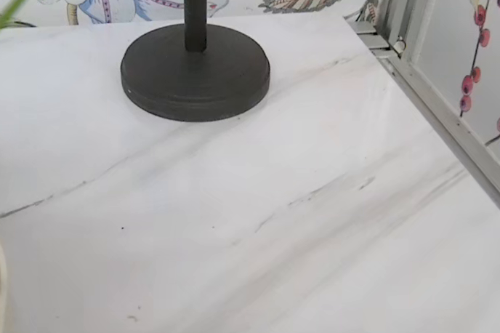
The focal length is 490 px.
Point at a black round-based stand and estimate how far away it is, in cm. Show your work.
Position in the image: (184, 86)
Edges: (121, 73), (269, 73)
Span in pixels = 269 - 121 = 148 px
True span ≈ 10.6 cm
Depth = focal length * true span / span in pixels = 490 * 10.6 / 148 = 35.1 cm
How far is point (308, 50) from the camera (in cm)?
41.3
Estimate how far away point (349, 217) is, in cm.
27.9
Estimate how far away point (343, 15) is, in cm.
49.8
